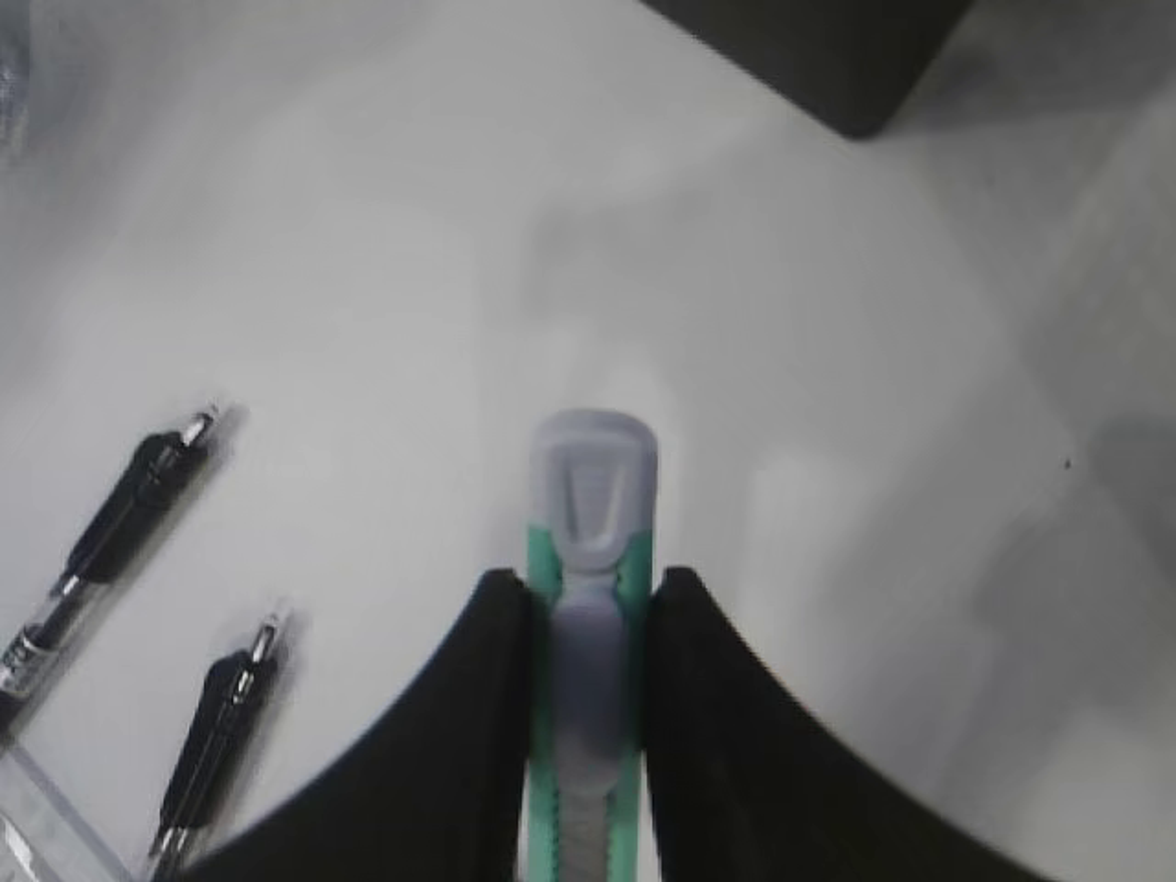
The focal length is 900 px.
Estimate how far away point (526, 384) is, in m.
0.214
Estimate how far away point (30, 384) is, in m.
0.252
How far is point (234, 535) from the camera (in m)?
0.233
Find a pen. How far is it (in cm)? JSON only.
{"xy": [169, 458], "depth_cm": 22.8}
